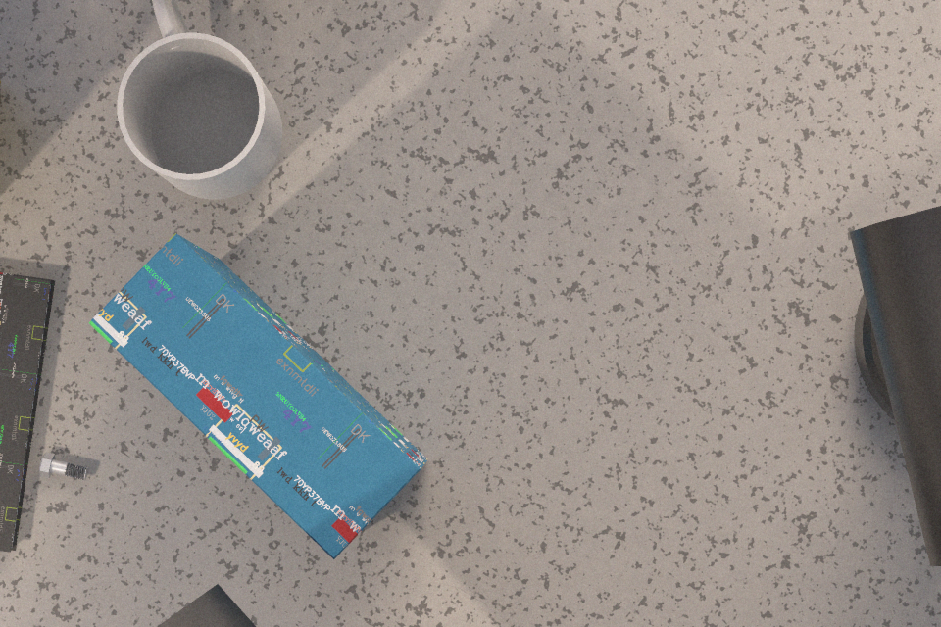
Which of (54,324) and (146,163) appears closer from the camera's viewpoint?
(146,163)

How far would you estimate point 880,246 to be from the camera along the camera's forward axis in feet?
2.102

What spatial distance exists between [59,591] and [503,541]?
0.830 ft

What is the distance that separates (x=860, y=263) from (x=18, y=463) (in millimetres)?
719

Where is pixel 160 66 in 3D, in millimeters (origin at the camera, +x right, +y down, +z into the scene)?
(-168, -134, 1224)

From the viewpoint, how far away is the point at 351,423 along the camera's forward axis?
108.7 cm

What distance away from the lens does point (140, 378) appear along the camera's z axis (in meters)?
1.284

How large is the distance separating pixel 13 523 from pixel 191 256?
25.9 cm

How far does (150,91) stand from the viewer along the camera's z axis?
124.9 centimetres

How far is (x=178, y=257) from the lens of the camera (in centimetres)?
109.1

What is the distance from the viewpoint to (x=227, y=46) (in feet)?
3.871

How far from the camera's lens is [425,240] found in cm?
128.8

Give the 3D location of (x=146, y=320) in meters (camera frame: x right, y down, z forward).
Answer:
(-0.156, 0.004, 1.089)

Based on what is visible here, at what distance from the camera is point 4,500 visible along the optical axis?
4.157 ft

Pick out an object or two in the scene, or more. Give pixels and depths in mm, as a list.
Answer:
- box (259,393): 1088 mm
- bolt (61,467): 1272 mm

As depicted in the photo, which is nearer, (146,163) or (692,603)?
(146,163)

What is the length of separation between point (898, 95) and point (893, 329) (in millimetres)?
671

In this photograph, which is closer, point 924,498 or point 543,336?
point 924,498
